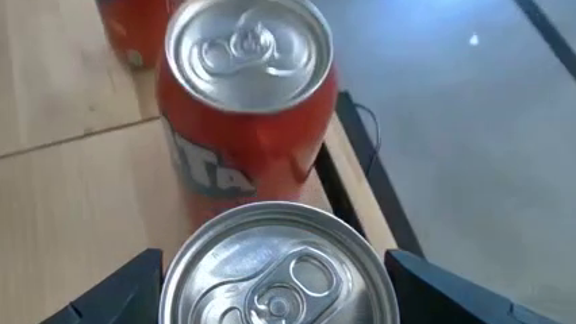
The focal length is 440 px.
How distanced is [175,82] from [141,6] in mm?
177

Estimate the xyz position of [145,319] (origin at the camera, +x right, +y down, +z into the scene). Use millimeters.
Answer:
(-28, 31, 82)

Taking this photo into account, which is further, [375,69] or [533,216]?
[375,69]

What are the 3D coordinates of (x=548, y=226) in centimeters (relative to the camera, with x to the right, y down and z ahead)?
(75.0, 19.0, 133.8)

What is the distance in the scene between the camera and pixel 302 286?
9.8cm

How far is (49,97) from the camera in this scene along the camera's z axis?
0.323 m

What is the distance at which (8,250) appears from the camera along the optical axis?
0.733 ft

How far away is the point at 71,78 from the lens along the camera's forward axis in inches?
13.11

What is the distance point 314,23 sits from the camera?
153 millimetres

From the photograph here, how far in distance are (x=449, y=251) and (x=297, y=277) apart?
1256mm

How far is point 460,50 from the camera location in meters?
1.637

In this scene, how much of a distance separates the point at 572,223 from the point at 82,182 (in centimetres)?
146.8

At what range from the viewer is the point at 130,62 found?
1.101ft

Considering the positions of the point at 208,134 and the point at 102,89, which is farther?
the point at 102,89

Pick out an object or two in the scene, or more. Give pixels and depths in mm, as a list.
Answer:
- red beverage can (275, 313): 93 mm
- orange Fanta can (247, 84): 139 mm

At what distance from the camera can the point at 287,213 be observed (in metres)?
0.108

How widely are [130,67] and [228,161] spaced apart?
23.4cm

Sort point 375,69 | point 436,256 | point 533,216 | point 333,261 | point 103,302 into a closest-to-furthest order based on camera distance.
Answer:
1. point 103,302
2. point 333,261
3. point 436,256
4. point 533,216
5. point 375,69
